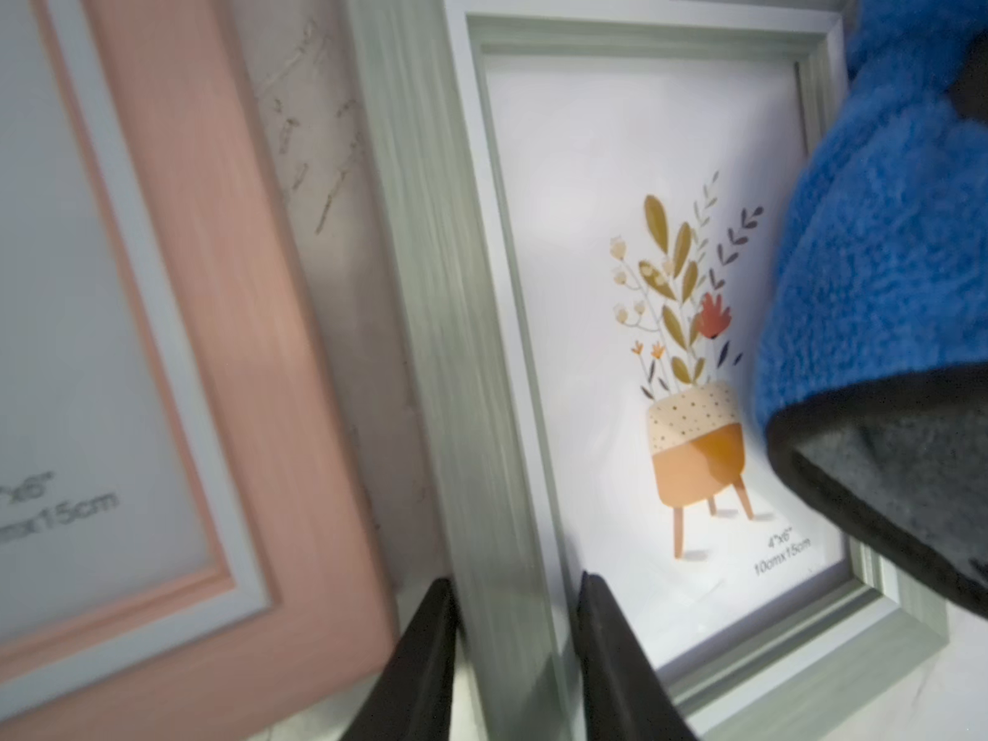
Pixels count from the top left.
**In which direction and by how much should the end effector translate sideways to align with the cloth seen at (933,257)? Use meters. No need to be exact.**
right 0.08

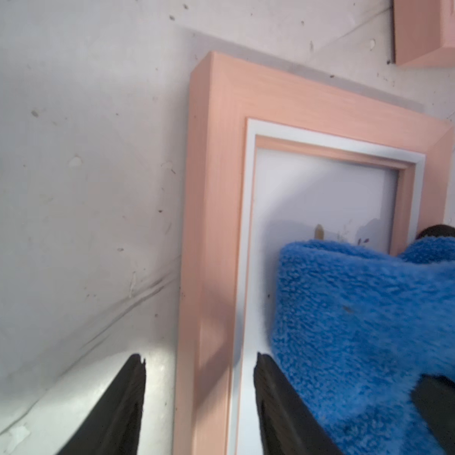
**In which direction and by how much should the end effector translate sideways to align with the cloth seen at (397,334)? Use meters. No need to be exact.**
right 0.07

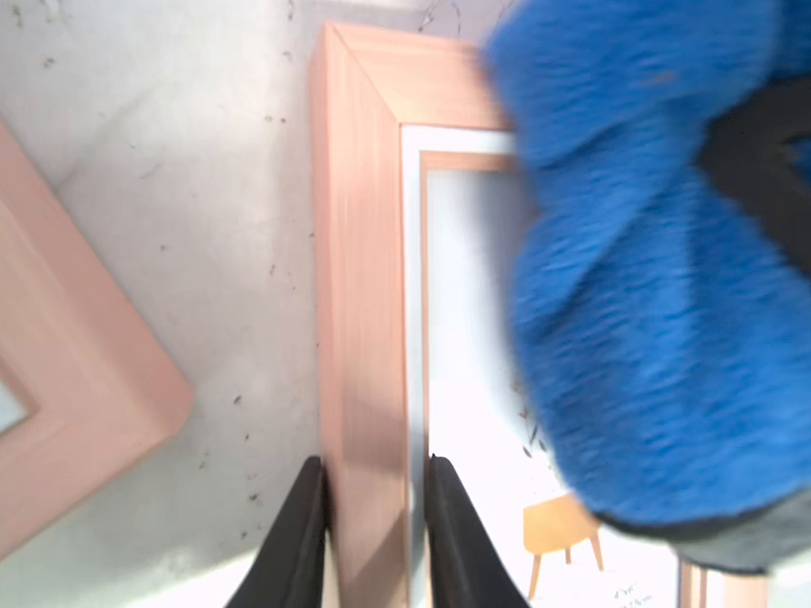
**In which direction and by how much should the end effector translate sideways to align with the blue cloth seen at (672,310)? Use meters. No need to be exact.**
right 0.06

